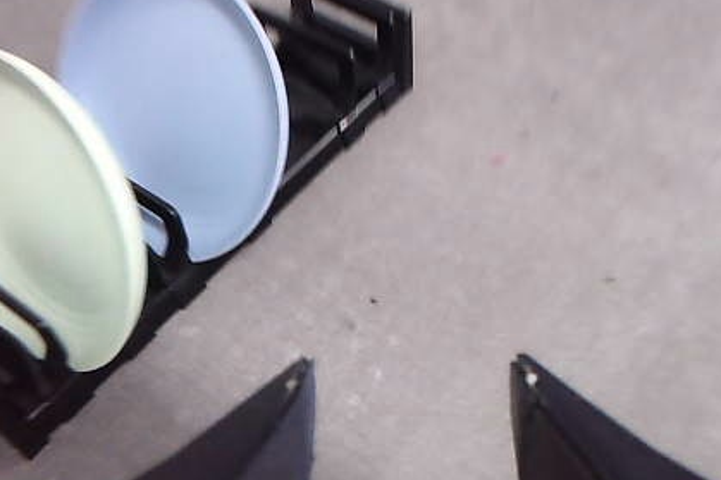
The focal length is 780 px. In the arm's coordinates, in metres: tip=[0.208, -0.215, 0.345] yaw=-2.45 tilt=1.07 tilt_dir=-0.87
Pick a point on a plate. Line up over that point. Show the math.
Plate: at (23, 184)
Going straight down, the gripper lands: below the picture
Gap right in the picture ≈ -0.241 m
Gap up in the picture ≈ 0.263 m
Picture right, in the arm's axes = (cos(yaw), sin(yaw)) = (cos(-2.45), sin(-2.45)) = (-0.770, -0.638)
Picture up, in the arm's axes = (-sin(yaw), cos(yaw)) = (0.638, -0.770)
Move = gap right × picture right + gap up × picture up = -0.241 × (-0.770, -0.638) + 0.263 × (0.638, -0.770) = (0.353, -0.049) m
New position = tip + move = (0.208, -0.215) + (0.353, -0.049) = (0.561, -0.264) m
Distance to move = √(0.353² + (-0.049)²) = 0.356 m
Lined up already (within 0.02 m)? 0.356 ≥ 0.02, so no
